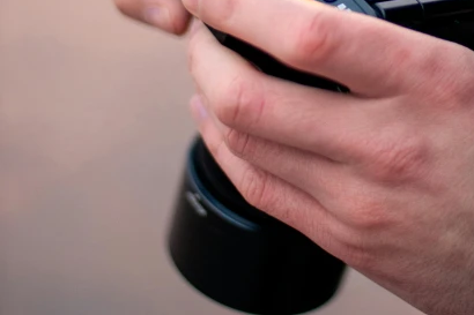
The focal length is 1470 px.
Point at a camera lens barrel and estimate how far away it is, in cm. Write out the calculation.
Location: (245, 248)
Edges: (178, 195), (319, 306)
Size in the image = √((319 − 178)² + (306 − 195)²) = 179 px
Physical size ≈ 5.7 cm
Depth = focal length × physical size ÷ size in the image = 1470 × 5.7 ÷ 179 = 46.8 cm
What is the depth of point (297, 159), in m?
0.40
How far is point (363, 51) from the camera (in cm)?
37.6
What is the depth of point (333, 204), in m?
0.40
